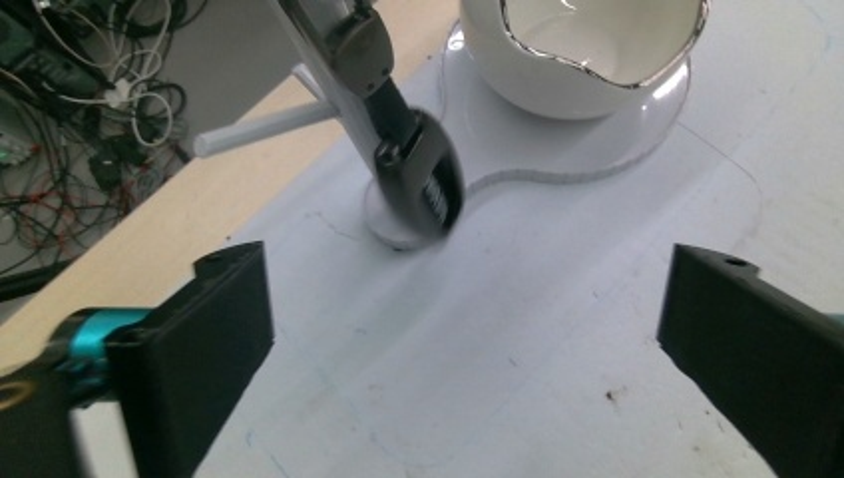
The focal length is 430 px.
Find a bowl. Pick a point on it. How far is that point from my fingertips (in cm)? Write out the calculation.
Where the fingertips would meet: at (461, 263), depth ≈ 11.2 cm
Bowl: at (596, 48), depth ≈ 29.5 cm
Ahead = object depth - fingertip depth = 29.5 - 11.2 = 18.3 cm
Right of the fingertips ≈ 11.1 cm
Down from the fingertips ≈ -13.7 cm
Distance = sqrt(ahead^2 + right^2 + down^2) = sqrt(18.3^2 + 11.1^2 + (-13.7)^2) = 25.4 cm
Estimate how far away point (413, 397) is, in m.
0.257
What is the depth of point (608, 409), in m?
0.242
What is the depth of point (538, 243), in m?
0.275
